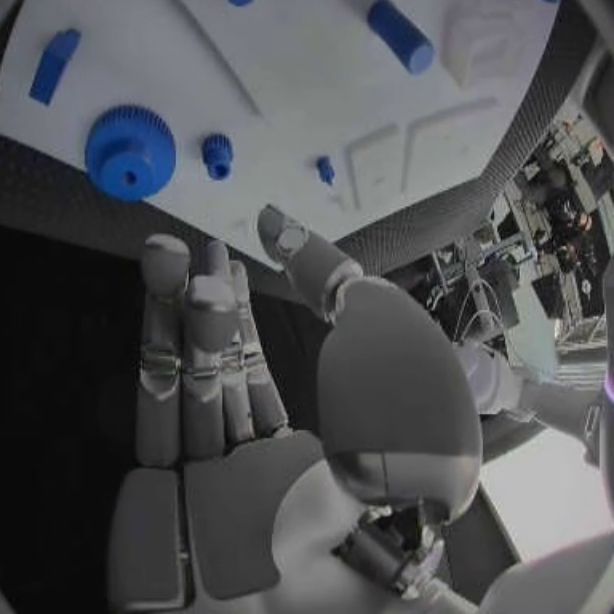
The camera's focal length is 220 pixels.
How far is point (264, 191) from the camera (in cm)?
19.6
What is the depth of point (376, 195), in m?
0.248
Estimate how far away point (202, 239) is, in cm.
23.3
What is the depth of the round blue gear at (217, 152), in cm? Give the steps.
Physical size ~ 2.5 cm
Edge pixels: (217, 135), (217, 179)
Size in pixels = 179 - 135 = 44 px
Distance = focal length * physical size / size in pixels = 220 * 2.5 / 44 = 12.5 cm
